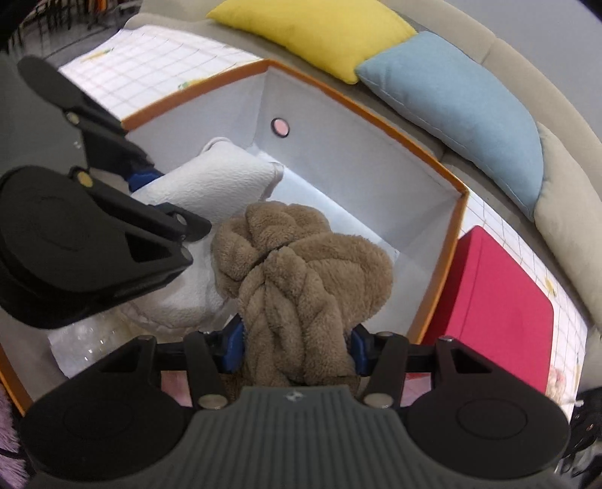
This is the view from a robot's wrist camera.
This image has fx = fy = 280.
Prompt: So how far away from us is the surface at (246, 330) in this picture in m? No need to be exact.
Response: 0.11 meters

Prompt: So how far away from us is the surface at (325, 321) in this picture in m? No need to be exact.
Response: 0.11 meters

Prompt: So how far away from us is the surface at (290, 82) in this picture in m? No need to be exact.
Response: 0.22 meters

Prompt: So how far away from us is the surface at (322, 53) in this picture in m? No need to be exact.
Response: 0.42 meters

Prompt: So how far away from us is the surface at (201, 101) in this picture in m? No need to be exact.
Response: 0.19 meters

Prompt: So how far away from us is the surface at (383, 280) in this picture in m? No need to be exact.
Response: 0.13 meters

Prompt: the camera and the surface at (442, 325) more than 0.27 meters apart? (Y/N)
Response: N

